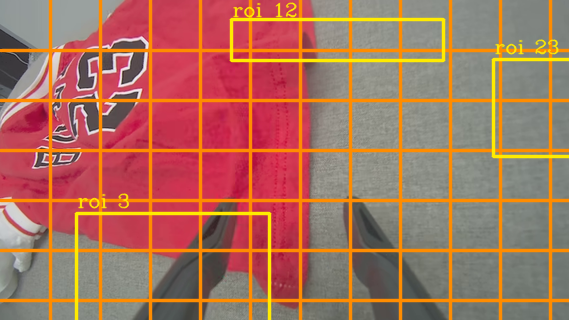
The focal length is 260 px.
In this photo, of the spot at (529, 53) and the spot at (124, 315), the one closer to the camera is the spot at (529, 53).
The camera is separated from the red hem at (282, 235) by 0.129 metres.
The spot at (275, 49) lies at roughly 0.140 metres from the camera.
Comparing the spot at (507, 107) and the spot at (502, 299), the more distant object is the spot at (507, 107).
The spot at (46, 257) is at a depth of 0.223 metres.
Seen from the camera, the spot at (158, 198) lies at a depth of 0.161 metres.
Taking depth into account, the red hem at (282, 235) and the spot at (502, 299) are 0.090 metres apart.
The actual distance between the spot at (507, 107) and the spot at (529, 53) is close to 0.031 metres.
